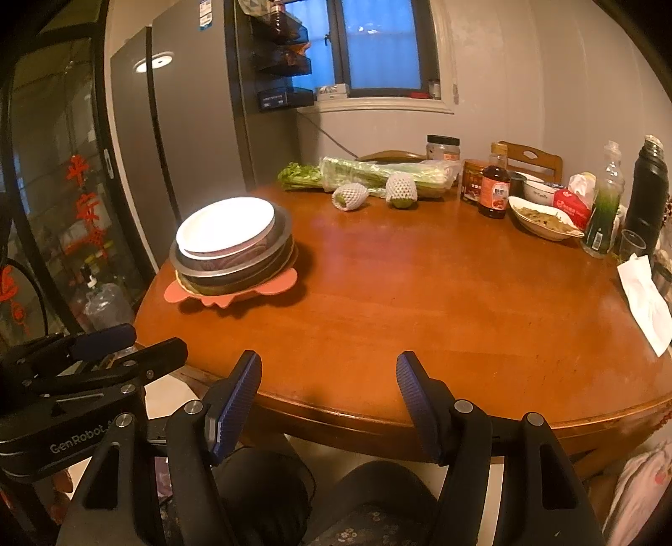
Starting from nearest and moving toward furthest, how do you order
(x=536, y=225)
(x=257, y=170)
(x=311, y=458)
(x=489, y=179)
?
(x=536, y=225) → (x=489, y=179) → (x=311, y=458) → (x=257, y=170)

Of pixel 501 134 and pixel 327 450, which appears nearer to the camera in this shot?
pixel 327 450

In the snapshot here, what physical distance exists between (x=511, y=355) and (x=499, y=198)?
1.165 ft

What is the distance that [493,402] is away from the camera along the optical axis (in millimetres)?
157

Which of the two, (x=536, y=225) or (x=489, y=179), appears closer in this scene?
(x=536, y=225)

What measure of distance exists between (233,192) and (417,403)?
1.118 m

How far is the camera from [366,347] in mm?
217

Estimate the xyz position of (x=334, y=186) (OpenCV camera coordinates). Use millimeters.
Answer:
(8, -226, 556)

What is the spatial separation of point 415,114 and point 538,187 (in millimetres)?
983

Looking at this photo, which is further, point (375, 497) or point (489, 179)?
point (489, 179)

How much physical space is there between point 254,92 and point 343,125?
2.012 feet

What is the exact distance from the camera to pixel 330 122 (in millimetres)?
1320

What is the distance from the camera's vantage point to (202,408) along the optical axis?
7.2 cm

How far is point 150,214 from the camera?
3.996 feet

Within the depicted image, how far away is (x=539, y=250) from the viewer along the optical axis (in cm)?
33.0

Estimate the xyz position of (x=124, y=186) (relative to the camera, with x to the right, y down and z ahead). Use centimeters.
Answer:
(-128.9, -62.8, 114.2)

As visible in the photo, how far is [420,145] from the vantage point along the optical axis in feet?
4.219

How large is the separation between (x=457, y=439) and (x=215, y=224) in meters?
0.275

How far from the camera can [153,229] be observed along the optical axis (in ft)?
4.206

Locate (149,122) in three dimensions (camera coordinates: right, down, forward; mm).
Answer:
(-906, -819, 853)

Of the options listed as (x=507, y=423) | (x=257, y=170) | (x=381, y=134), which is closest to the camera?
(x=507, y=423)

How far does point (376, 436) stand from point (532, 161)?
4.912ft

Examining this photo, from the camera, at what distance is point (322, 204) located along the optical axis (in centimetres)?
51.9
